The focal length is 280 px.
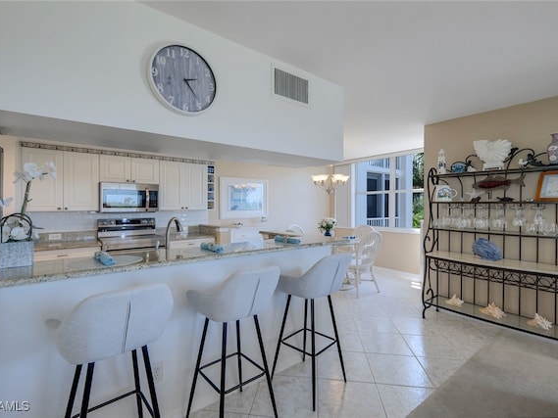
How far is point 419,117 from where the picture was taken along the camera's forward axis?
139 inches

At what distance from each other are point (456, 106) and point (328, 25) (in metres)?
2.17

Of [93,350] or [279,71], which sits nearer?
[93,350]

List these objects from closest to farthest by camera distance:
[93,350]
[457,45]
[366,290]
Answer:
[93,350], [457,45], [366,290]

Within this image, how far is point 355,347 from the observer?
279 centimetres

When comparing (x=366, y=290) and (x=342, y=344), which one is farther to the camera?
(x=366, y=290)

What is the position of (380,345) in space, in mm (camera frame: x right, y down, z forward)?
(1033, 1383, 2826)

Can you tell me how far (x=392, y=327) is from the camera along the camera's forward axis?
323 centimetres

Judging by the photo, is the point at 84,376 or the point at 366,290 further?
the point at 366,290

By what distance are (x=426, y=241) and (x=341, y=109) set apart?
7.98 feet

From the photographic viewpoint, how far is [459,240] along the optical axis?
11.9 feet

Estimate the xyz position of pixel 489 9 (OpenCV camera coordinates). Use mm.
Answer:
(1205, -1145, 1602)

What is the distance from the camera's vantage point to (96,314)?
1.12 meters

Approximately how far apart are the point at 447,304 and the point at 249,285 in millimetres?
3103

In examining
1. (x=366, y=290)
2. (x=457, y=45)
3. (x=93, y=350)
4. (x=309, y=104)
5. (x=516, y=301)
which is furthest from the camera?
(x=366, y=290)

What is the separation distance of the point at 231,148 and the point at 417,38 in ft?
4.83

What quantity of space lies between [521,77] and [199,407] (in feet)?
12.1

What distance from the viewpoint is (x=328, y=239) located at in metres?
2.76

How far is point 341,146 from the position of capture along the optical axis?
2.69m

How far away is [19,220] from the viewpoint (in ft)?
4.71

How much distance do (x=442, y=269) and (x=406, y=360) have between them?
62.5 inches

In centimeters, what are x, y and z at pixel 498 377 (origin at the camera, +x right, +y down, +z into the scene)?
(160, 123, 204)

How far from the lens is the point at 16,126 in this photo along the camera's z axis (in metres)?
1.52
